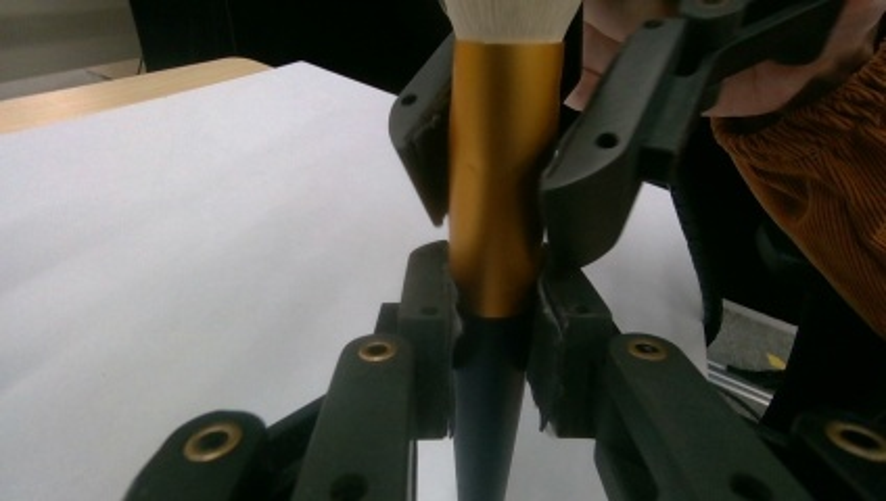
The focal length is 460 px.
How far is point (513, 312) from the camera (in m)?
0.087
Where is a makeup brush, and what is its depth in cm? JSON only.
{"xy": [508, 30], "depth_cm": 6.6}
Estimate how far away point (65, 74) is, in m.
1.395
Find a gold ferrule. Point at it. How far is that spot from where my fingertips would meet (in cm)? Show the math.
Where the fingertips would meet: at (482, 280), depth ≈ 11.4 cm
Gold ferrule: at (506, 74), depth ≈ 6.8 cm
Forward = object depth - fingertip depth = 6.8 - 11.4 = -4.6 cm
Right of the fingertips ≈ 0.0 cm
Down from the fingertips ≈ -3.4 cm
Straight-line distance = √(forward² + right² + down²) = √((-4.6)² + 0.0² + (-3.4)²) = 5.7 cm
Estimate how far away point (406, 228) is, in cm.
33.3
